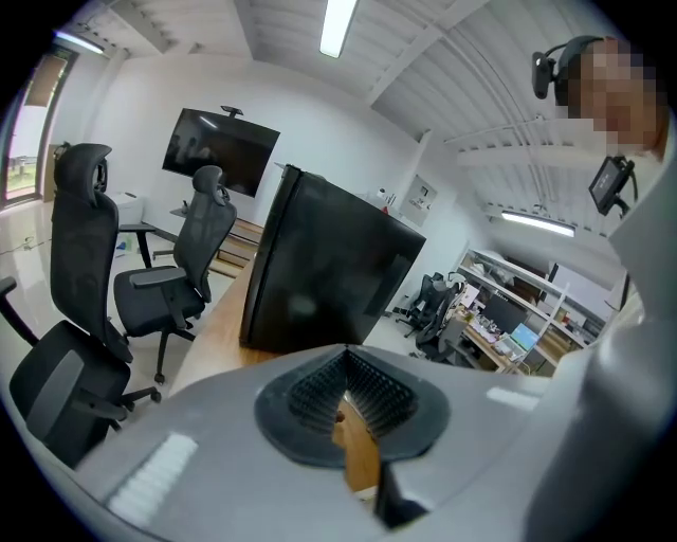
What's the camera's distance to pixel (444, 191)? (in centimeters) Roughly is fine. It's roughly 204 cm from the lens.
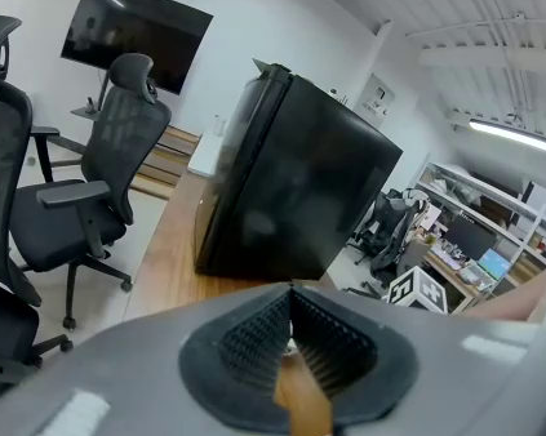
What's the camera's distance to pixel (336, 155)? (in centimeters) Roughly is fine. It's roughly 37 cm from the lens.
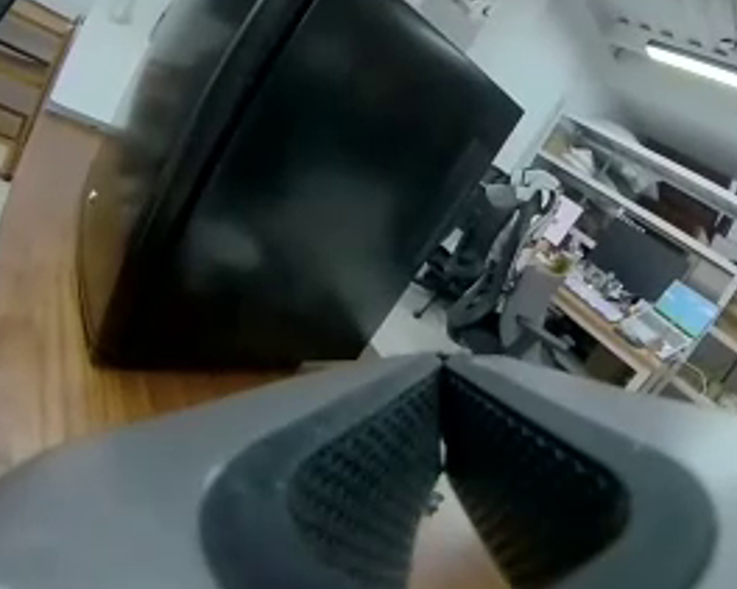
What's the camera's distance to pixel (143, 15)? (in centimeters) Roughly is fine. It's roughly 144 cm from the lens.
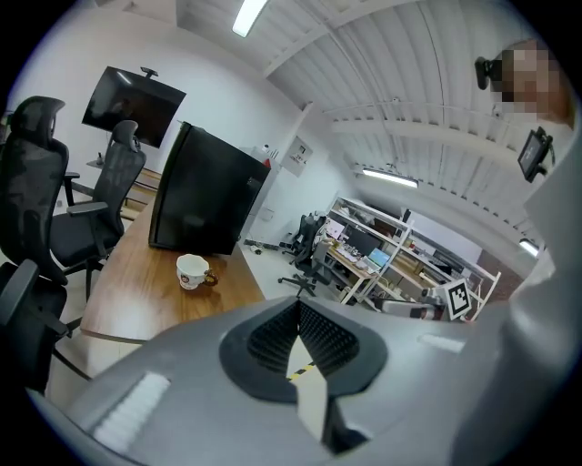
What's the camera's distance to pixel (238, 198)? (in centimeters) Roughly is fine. It's roughly 54 cm from the lens.
